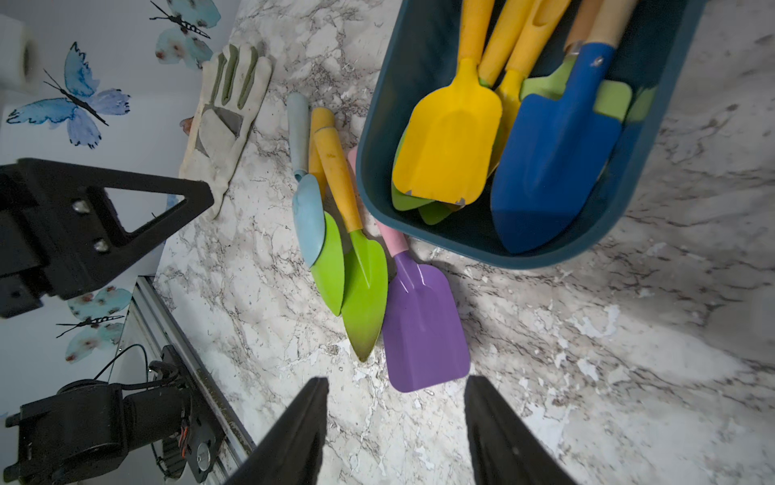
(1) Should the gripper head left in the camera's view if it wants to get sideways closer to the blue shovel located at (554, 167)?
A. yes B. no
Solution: B
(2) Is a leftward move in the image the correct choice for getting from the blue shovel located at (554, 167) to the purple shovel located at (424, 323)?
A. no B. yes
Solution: B
